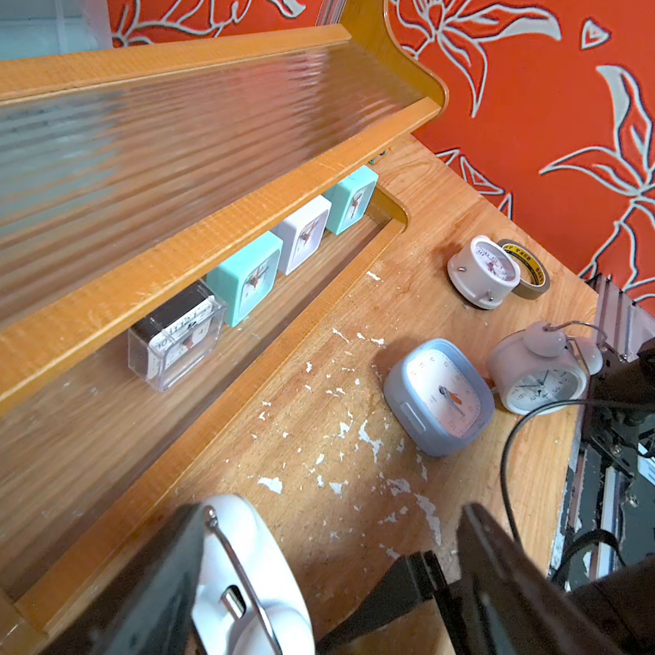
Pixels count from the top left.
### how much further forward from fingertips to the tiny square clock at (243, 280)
0.199 m

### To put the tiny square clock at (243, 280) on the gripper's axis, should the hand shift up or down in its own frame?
Down

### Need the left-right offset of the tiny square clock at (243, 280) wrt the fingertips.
Left 0.062 m

